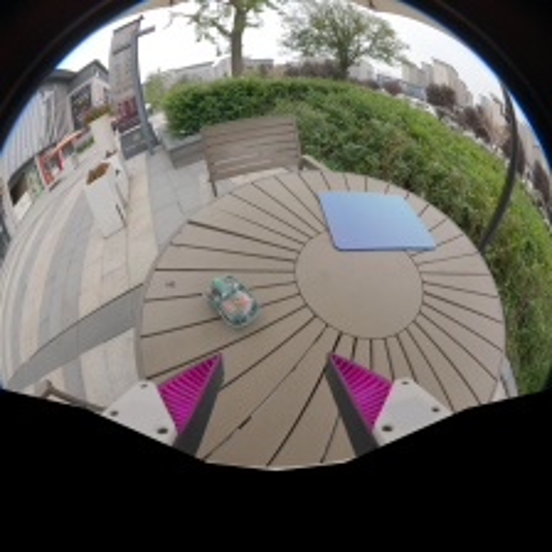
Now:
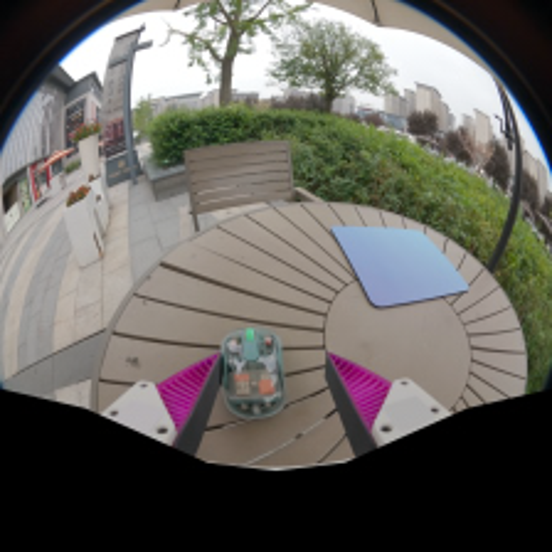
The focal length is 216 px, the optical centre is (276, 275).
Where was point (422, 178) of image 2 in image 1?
[432, 149]
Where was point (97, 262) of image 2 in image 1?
[121, 230]
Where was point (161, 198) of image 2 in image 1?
[179, 166]
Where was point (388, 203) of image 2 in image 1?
[397, 169]
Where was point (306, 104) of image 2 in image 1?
[322, 70]
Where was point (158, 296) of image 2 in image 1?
[188, 243]
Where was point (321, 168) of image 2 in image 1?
[334, 134]
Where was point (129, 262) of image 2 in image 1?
[152, 227]
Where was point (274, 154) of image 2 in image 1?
[282, 126]
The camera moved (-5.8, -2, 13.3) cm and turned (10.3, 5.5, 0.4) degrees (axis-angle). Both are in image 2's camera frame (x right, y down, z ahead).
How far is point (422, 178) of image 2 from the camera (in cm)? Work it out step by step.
Match in image 1: (432, 149)
Lens distortion: too large to triangulate
Estimated depth ~ 145.9 cm
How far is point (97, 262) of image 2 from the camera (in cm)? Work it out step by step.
Match in image 1: (121, 230)
Lens distortion: too large to triangulate
Estimated depth ~ 150.0 cm
